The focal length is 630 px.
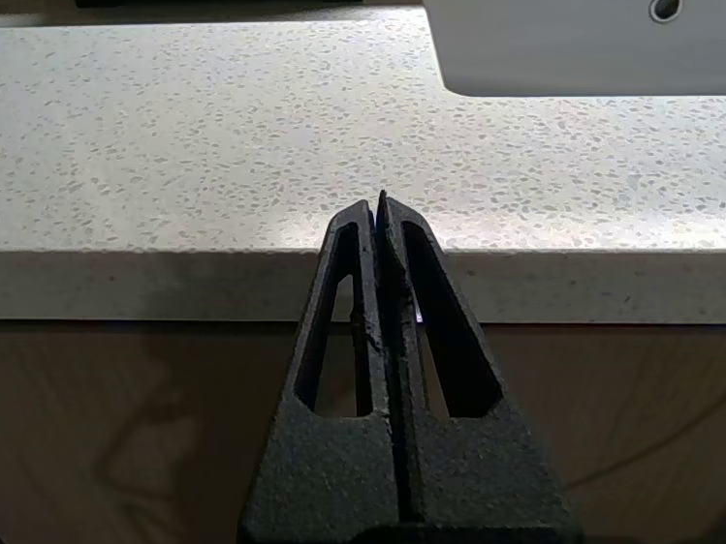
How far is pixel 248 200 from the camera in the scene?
27.0cm

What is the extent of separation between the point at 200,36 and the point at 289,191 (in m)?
0.197

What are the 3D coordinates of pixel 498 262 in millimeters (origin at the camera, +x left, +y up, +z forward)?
(-52, 4, 247)

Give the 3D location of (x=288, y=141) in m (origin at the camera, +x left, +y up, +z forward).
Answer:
(0.037, 0.064, 0.305)

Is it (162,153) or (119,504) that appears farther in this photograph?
(119,504)

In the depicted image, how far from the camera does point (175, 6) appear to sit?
1.482ft

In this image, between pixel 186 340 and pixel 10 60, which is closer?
pixel 186 340

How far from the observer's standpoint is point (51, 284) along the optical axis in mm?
257

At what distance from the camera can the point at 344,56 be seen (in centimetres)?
38.2

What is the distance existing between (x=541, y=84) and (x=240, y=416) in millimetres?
477

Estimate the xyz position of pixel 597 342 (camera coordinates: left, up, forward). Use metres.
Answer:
(-0.102, -0.031, 0.284)

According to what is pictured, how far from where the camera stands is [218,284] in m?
0.256

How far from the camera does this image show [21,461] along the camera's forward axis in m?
0.352

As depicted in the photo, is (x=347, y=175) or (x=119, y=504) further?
(x=119, y=504)

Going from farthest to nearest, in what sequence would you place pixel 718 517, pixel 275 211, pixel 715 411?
pixel 718 517, pixel 715 411, pixel 275 211

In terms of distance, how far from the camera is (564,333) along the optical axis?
0.279 metres

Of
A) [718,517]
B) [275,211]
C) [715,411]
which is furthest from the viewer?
[718,517]

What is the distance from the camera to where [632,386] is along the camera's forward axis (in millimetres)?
307

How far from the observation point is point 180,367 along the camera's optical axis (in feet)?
0.962

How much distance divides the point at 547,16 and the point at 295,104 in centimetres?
37.1

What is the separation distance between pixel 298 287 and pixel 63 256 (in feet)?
0.314

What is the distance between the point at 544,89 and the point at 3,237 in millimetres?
538

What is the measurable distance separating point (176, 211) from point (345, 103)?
0.394 feet
